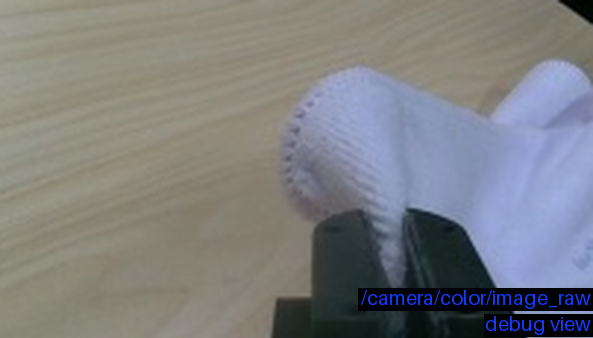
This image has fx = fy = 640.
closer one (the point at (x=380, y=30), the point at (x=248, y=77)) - the point at (x=248, y=77)
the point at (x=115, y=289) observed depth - 17.7cm
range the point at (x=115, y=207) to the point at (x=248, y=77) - 9.9cm
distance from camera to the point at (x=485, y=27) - 41.2cm
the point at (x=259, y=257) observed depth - 20.4cm
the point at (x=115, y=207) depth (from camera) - 19.9cm
